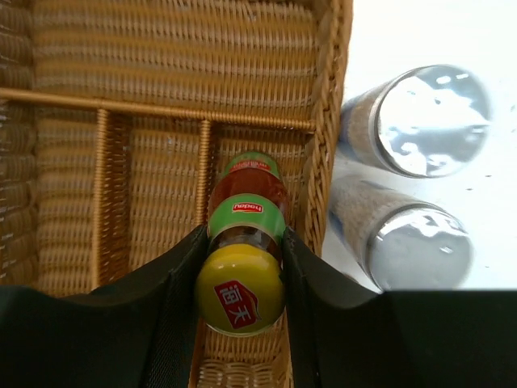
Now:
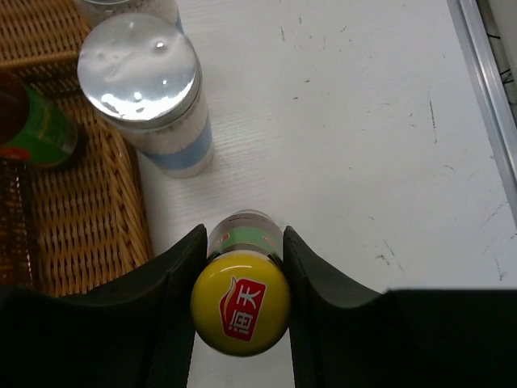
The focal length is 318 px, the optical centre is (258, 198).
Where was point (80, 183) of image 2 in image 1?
hidden
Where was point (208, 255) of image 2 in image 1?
on the gripper
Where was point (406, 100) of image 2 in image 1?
out of view
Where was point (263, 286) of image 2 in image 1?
moved
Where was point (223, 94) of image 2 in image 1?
hidden
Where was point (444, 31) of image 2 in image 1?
out of view
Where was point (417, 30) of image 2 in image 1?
out of view
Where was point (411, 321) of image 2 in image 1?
on the gripper
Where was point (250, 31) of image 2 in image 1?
hidden
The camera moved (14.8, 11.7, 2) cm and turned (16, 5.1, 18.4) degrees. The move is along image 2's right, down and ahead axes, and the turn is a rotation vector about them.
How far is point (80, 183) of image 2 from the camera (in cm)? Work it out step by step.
Same point in image 1: hidden, so can't triangulate
Estimated depth ≈ 28.4 cm
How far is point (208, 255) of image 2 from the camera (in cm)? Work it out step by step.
Same point in image 1: it moves with the camera, so can't triangulate
Estimated depth ≈ 12.5 cm
